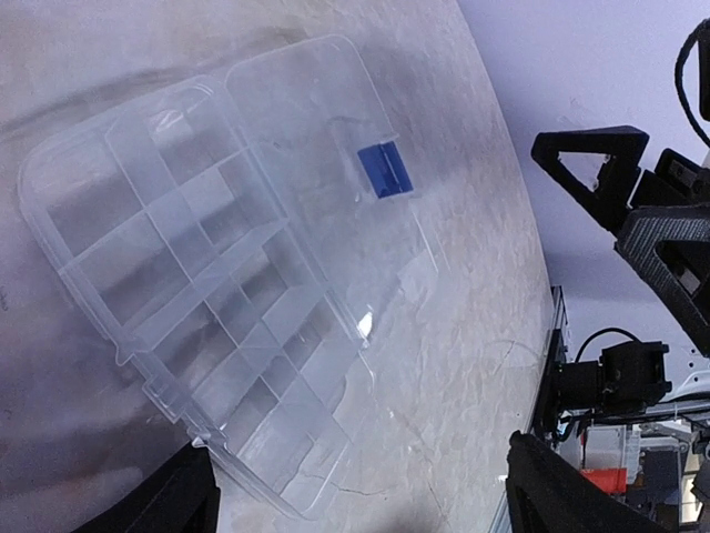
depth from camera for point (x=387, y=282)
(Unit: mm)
I'd say 189 mm.

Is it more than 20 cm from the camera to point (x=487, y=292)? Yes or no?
Yes.

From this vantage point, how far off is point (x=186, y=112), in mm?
113 mm from the camera.

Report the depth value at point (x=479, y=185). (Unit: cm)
Close to 33.1 cm.

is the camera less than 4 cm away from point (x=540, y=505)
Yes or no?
No.

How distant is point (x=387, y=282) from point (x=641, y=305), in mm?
Best guess: 597 mm.

